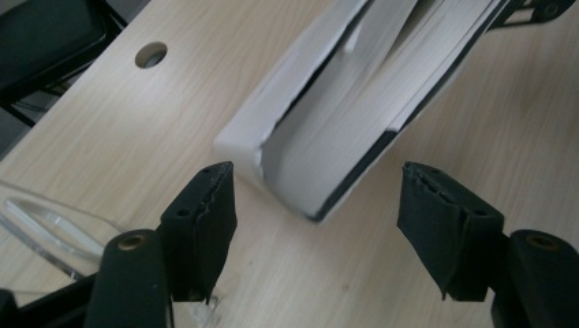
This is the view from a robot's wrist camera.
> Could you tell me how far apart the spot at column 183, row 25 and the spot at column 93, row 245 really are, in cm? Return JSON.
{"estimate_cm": 31.4}
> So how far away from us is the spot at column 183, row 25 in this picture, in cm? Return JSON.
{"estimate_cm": 42.7}
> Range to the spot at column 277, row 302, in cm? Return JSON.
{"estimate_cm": 24.7}
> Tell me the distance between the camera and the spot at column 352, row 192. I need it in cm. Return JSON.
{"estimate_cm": 27.6}
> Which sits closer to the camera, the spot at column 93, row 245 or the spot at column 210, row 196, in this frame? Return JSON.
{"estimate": "spot at column 210, row 196"}
